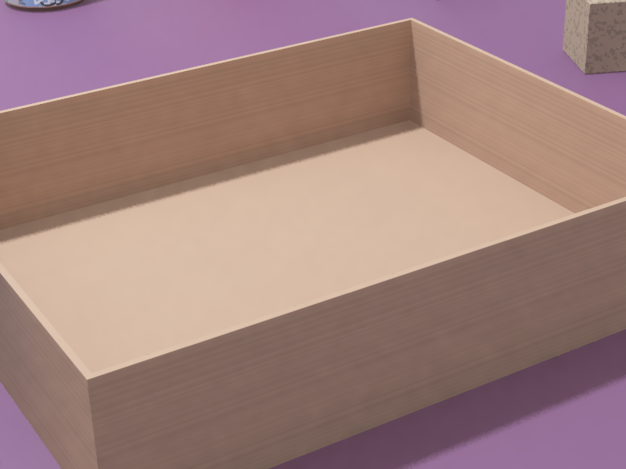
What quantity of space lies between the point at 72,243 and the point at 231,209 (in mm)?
84

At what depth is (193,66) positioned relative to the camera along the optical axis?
2.845 ft

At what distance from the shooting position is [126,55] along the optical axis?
88.7 centimetres

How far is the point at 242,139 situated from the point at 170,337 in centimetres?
17.8

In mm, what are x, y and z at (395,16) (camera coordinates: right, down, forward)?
(60, -157, 947)

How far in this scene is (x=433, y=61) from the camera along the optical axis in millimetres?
734

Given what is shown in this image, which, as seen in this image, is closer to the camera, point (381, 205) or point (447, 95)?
point (381, 205)

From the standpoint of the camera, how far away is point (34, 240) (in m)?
0.65

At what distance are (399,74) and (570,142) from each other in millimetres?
138

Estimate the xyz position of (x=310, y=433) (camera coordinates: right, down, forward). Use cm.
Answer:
(-0.1, 7.5, 49.4)

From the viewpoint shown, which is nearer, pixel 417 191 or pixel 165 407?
pixel 165 407

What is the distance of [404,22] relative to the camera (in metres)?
0.74

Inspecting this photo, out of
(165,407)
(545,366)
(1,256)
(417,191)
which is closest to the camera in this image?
(165,407)

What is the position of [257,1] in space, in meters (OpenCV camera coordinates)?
(-0.042, -0.176, 0.986)

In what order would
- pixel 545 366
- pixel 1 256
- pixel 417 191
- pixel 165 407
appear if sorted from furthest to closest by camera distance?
1. pixel 417 191
2. pixel 1 256
3. pixel 545 366
4. pixel 165 407

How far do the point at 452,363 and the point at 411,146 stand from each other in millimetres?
240

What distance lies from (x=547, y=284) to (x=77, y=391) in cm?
19.8

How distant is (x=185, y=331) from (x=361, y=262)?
98 mm

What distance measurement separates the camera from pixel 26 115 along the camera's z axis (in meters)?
0.64

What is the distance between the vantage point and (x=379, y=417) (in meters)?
0.51

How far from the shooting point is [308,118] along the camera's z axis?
0.73 metres

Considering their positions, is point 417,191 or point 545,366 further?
point 417,191

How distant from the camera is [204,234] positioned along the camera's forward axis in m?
0.65
